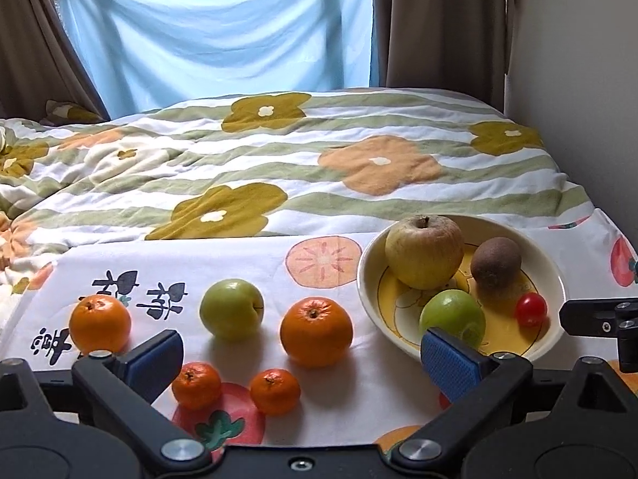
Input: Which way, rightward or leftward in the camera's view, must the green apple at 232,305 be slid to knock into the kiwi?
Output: rightward
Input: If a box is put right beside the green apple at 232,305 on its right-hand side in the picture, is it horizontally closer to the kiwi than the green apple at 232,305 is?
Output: yes
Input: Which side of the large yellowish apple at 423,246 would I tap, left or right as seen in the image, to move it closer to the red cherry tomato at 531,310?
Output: left
